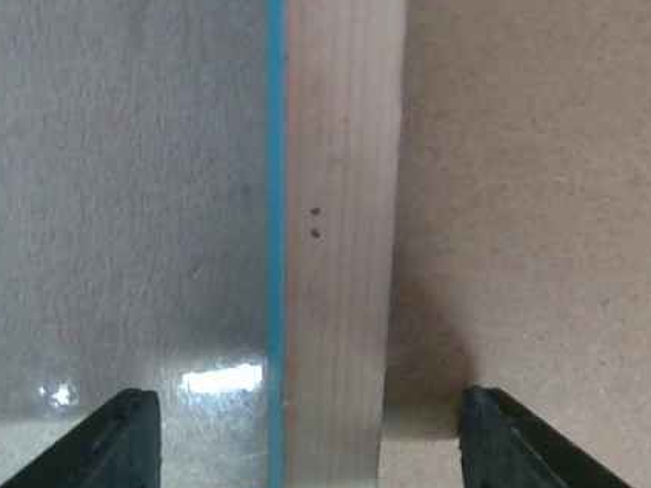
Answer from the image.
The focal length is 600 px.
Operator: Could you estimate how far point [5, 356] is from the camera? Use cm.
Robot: about 9.5 centimetres
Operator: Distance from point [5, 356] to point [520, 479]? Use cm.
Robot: about 7.8 centimetres
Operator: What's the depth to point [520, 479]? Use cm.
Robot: about 7.2 centimetres
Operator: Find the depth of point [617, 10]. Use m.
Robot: about 0.094 metres
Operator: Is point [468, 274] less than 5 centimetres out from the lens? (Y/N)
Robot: N
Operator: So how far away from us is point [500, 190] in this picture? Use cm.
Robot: about 10.1 centimetres
